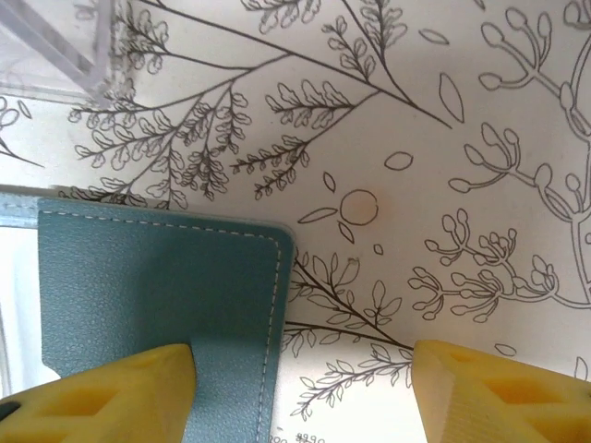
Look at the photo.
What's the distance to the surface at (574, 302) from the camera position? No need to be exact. That's 9 cm.
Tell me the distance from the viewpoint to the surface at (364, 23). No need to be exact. It's 7 cm away.
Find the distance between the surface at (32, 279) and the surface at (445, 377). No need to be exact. Just about 10 cm.
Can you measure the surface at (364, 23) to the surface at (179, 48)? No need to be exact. Estimated: 4 cm.
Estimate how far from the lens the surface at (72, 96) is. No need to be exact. The surface at (72, 96) sits about 7 cm away.
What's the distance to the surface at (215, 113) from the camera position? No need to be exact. Its depth is about 8 cm.
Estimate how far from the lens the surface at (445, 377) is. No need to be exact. 7 cm from the camera.
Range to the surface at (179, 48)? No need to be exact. That's 7 cm.
